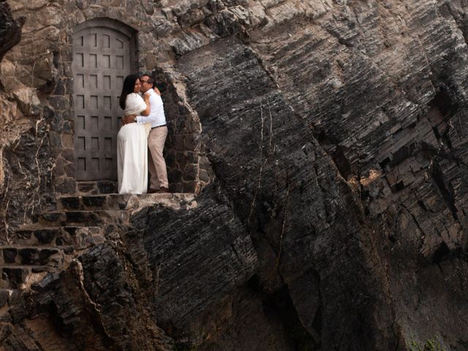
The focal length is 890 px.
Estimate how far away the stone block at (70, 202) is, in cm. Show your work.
Endpoints: (59, 204), (80, 204)
True span ≈ 30.0 cm
Span in pixels = 80 − 59 = 21 px
Distance = focal length × true span ÷ span in pixels = 890 × 30.0 ÷ 21 = 1271.4 cm
